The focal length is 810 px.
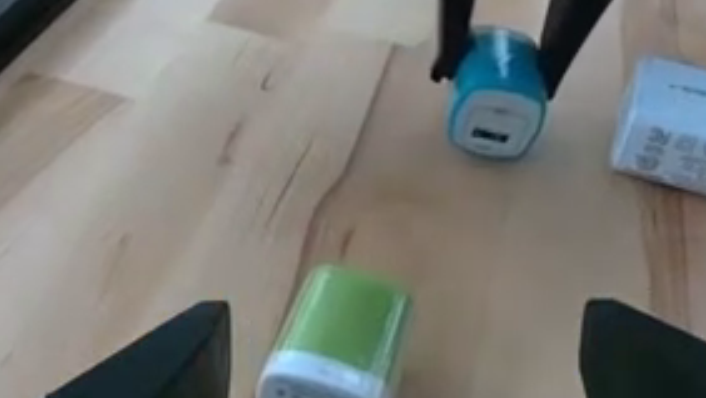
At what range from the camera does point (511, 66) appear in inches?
9.94

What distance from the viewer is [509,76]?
0.822 feet

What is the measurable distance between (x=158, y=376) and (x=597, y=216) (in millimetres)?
199

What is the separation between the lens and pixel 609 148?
0.912 ft

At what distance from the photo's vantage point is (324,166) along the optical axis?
0.26 m

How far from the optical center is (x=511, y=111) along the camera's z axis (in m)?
0.25

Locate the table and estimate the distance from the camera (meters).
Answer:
(158, 206), 0.242 meters

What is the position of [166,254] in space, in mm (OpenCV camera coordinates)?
(-53, 16, 229)

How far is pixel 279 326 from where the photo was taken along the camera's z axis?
0.21m

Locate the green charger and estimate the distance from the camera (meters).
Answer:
(334, 354), 0.175 meters

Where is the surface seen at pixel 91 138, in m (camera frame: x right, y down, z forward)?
(-0.085, -0.019, 0.260)

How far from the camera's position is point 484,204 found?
0.25 m

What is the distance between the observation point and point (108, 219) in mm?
237

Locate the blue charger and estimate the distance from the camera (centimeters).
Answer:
(491, 98), 25.1 centimeters

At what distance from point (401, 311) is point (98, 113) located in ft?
0.45

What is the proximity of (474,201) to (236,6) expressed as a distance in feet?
0.44

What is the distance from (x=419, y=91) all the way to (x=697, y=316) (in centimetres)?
12.1

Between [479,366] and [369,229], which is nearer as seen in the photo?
[479,366]

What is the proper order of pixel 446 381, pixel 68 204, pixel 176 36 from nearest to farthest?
1. pixel 446 381
2. pixel 68 204
3. pixel 176 36
